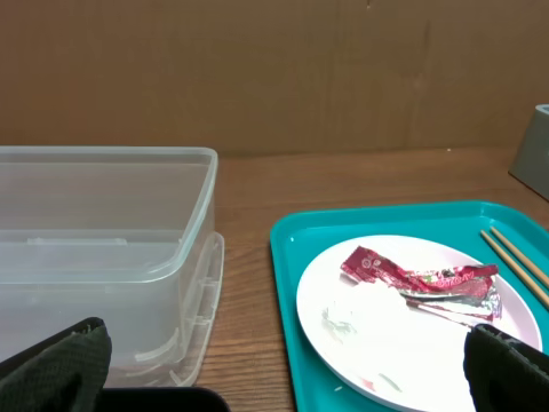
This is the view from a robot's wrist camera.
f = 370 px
**Distance between end-effector fingertips and the white plate located at (434, 385)?**
Distance is 210 mm.

